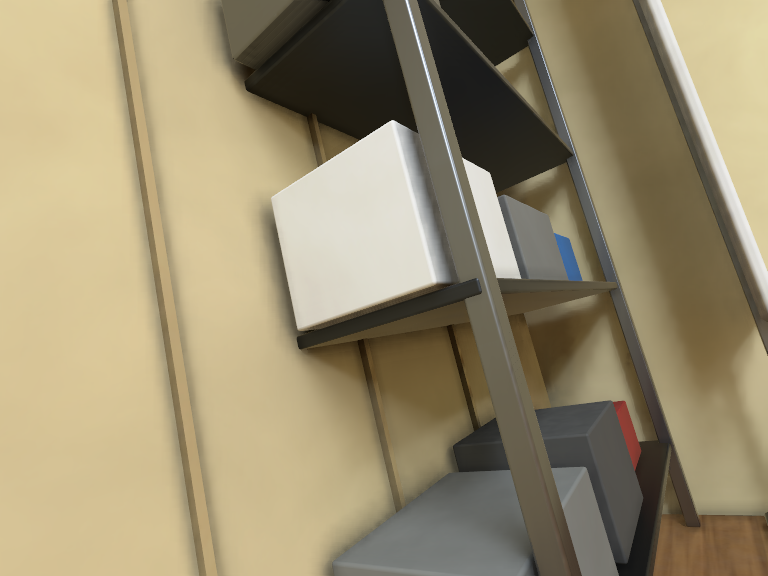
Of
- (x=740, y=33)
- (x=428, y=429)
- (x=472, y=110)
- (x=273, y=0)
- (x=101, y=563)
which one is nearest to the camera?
(x=101, y=563)

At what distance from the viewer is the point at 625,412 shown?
1221 mm

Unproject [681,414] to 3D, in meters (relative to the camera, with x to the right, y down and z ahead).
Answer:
(0.923, 0.392, 1.330)

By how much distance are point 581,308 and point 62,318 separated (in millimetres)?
1469

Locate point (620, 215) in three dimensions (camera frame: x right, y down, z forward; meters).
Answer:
(0.786, -0.241, 1.425)

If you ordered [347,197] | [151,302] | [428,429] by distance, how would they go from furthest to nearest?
[428,429], [347,197], [151,302]

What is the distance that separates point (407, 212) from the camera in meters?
0.529

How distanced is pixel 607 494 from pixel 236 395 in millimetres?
650

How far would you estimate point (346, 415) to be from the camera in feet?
2.343

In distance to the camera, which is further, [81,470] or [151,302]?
[151,302]

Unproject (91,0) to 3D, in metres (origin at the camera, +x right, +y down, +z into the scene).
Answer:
(-0.386, -0.379, 0.566)

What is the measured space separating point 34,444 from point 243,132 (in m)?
0.522

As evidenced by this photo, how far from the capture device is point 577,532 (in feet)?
1.980

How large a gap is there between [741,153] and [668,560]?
1.146 m

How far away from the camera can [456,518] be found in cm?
63.2

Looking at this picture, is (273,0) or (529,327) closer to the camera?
(273,0)

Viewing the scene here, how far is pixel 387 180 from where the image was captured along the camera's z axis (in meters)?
0.547

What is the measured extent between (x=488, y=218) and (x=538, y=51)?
3.640ft

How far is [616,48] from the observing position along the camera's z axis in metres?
1.429

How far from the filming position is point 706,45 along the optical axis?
4.226 ft

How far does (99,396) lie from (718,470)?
159.6 centimetres

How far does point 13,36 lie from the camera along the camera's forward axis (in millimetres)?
479
